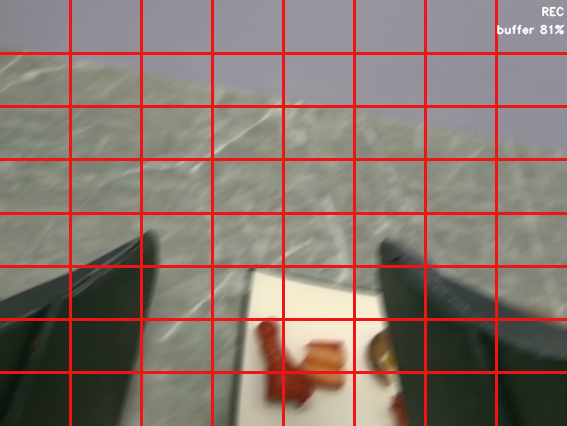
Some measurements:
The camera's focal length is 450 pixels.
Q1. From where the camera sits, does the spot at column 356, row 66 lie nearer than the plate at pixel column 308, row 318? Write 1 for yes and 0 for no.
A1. 0

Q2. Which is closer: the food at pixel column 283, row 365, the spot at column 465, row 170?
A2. The food at pixel column 283, row 365 is in front.

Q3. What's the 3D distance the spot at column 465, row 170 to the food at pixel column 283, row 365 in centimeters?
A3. I'd say 39.6 centimeters.

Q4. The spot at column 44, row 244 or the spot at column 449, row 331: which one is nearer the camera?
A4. The spot at column 449, row 331, it seems.

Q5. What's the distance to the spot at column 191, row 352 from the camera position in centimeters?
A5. It's about 33.6 centimeters away.

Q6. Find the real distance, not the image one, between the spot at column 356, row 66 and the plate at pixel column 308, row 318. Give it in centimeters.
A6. It's about 34.5 centimeters.

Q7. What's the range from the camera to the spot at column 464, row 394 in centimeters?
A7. It's 7.8 centimeters away.

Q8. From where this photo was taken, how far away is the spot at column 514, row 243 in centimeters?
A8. 51.5 centimeters from the camera.

